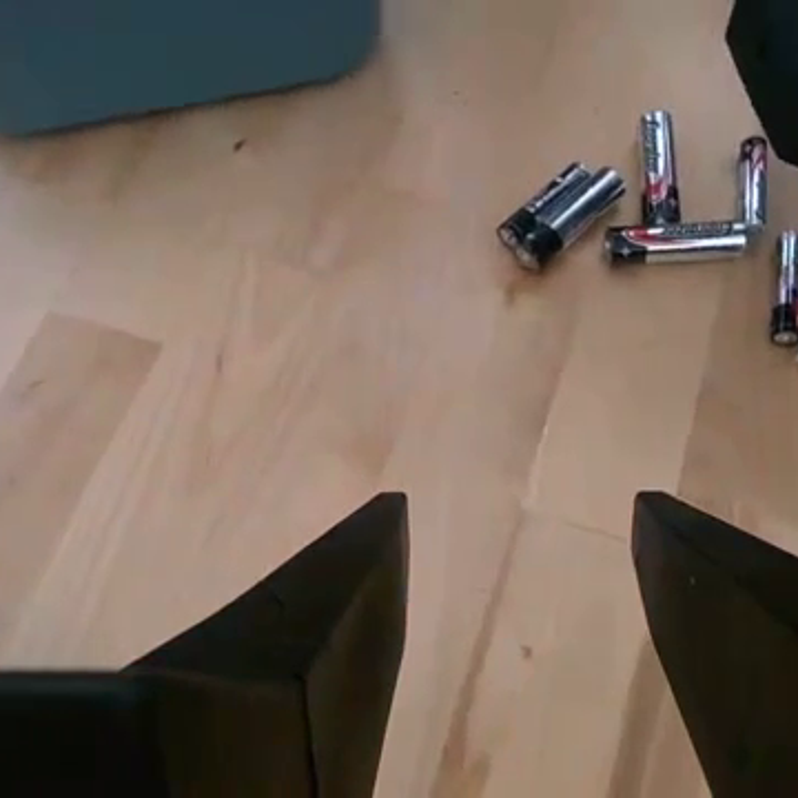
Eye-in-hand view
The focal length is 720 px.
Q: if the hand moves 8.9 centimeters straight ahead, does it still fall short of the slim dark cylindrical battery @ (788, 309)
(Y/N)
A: Y.
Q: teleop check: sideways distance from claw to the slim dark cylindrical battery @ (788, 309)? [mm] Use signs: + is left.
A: -106
